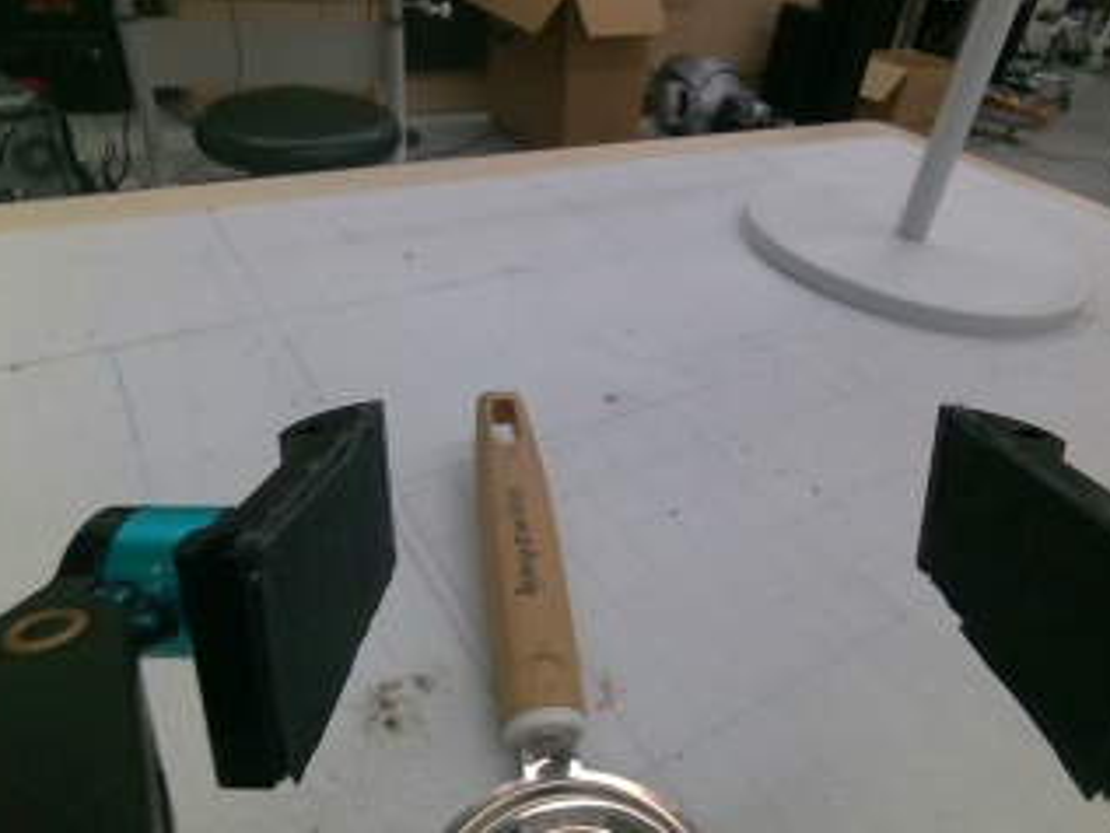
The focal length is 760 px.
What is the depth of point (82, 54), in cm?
231.8
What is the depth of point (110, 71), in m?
2.36
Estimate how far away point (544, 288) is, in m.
0.39
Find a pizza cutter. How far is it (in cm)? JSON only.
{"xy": [562, 799], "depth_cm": 17.9}
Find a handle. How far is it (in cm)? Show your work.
Location: (530, 624)
Endpoints: (483, 578), (563, 565)
Span in pixels = sqrt((563 - 483)^2 + (578 - 565)^2) = 81 px
Physical span: about 2.3 cm
Depth = focal length * physical span / span in pixels = 760 * 2.3 / 81 = 21.6 cm
